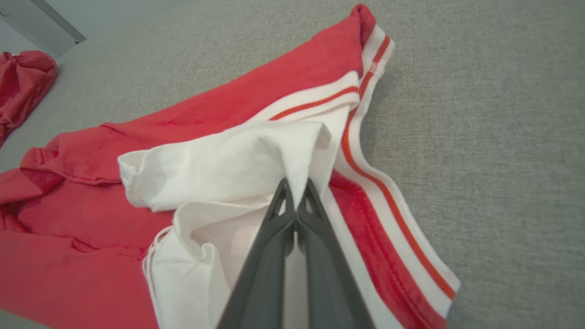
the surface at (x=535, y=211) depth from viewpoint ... 10.4 cm
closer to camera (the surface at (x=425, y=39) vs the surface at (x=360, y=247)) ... The surface at (x=360, y=247)
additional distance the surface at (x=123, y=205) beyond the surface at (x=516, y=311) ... 7.6 cm
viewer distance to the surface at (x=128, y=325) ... 13.1 cm
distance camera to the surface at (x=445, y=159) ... 12.5 cm
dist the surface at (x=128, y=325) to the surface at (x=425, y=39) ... 25.5 cm
